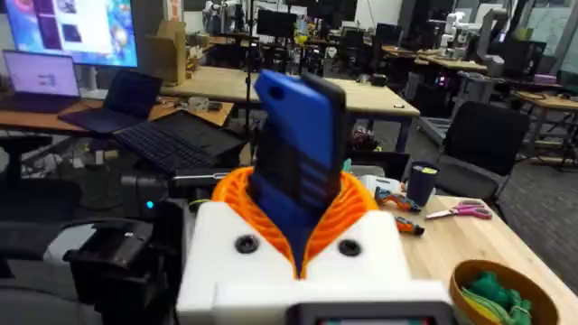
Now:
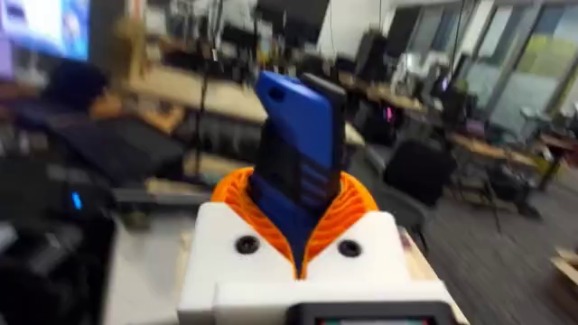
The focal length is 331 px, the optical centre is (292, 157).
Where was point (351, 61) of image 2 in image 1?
[393, 28]
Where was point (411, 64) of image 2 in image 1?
[461, 21]
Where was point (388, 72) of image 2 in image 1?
[435, 34]
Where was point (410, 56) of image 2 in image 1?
[459, 13]
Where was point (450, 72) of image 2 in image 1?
[508, 22]
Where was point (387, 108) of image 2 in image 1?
[440, 72]
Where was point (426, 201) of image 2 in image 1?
[498, 170]
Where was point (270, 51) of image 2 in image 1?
[307, 30]
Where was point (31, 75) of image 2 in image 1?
[92, 88]
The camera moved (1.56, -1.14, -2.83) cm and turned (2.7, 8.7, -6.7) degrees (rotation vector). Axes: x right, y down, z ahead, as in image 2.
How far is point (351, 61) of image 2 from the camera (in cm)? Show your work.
Match in image 1: (393, 28)
Lens distortion: small
With the camera's turn undone = (393, 28) rotated by (-2.7, -8.7, 6.7) degrees = (352, 59)
Disparity in y = 59 - 61 = -2 px, too small to triangulate
Depth by eye ≈ 519.9 cm
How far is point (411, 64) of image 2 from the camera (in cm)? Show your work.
Match in image 1: (461, 21)
Lens distortion: small
With the camera's turn undone = (461, 21) rotated by (-2.7, -8.7, 6.7) degrees = (412, 63)
Disparity in x = 412 - 411 = 1 px, too small to triangulate
Depth by eye ≈ 493.5 cm
